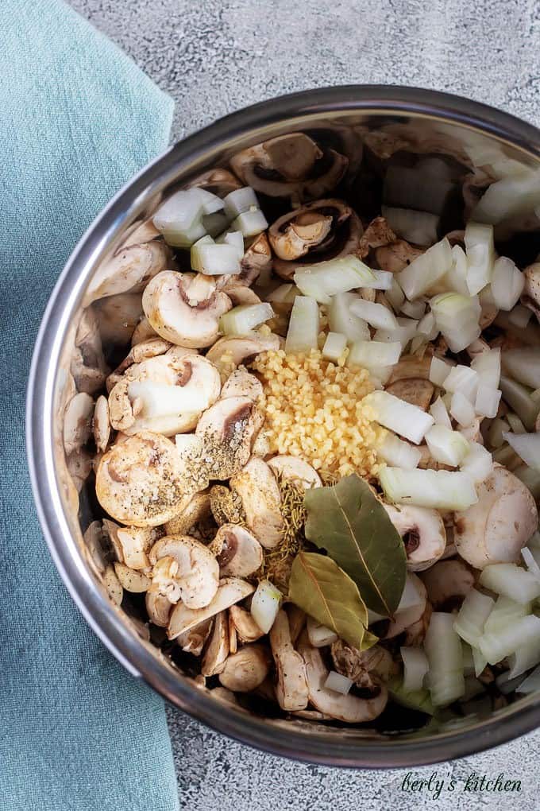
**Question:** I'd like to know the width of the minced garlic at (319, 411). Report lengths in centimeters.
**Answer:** I'd put it at 5.1 centimeters.

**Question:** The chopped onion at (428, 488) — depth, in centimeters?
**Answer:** 47.6 centimeters, roughly.

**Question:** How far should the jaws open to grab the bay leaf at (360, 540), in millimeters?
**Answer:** Something like 28 millimeters.

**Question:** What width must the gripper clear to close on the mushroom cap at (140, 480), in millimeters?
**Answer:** Probably around 37 millimeters.

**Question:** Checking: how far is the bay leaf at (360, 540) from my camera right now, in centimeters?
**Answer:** About 46.3 centimeters.

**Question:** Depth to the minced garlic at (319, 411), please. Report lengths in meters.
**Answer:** Estimated at 0.471 meters.

